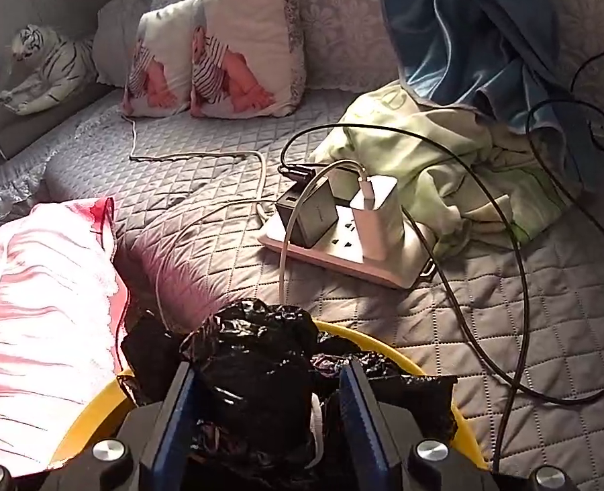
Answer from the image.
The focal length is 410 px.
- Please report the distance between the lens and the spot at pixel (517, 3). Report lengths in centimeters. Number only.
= 43.5
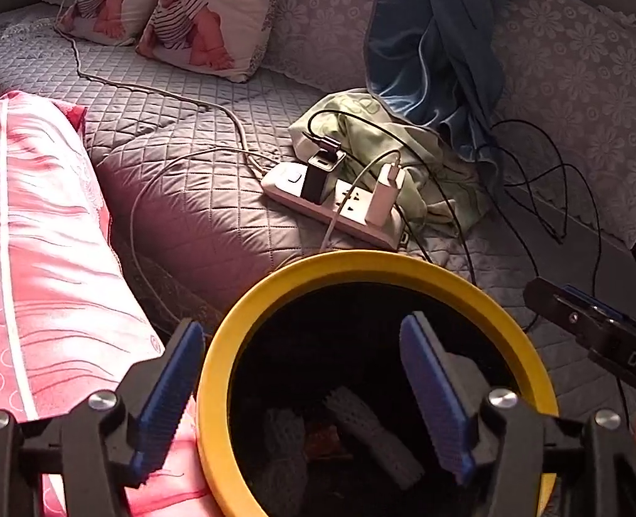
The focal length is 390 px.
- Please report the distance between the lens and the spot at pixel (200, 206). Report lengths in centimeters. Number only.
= 48.3
